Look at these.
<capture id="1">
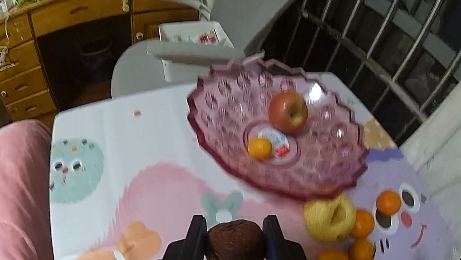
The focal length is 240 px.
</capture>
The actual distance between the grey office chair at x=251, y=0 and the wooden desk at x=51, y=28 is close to 34.9 in.
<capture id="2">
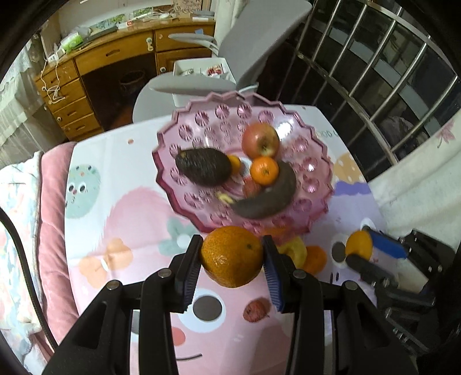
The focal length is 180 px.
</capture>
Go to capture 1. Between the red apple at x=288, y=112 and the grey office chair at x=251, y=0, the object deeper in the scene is the grey office chair.
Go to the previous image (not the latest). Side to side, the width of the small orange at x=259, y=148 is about 1.5 in.
